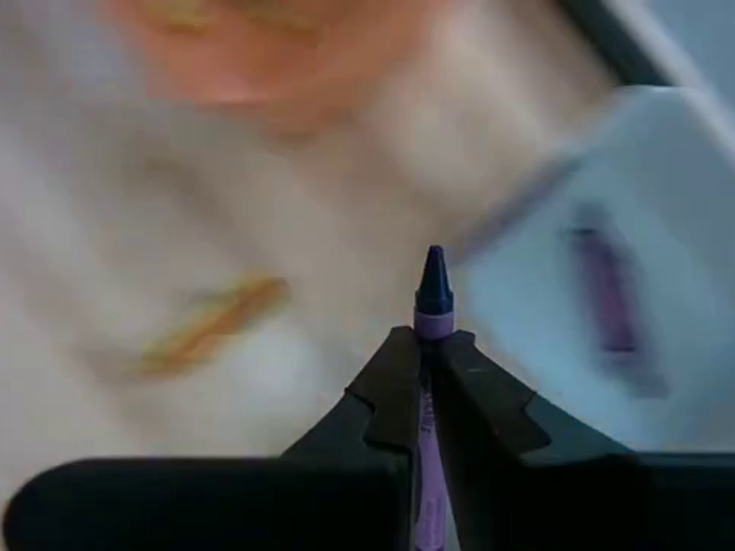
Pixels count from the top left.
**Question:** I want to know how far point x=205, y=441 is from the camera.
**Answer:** About 11.8 in

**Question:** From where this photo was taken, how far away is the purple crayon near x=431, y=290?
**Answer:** About 3.9 in

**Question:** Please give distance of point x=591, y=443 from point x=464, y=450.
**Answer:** About 0.9 in

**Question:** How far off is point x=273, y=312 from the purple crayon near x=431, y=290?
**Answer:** About 8.3 in

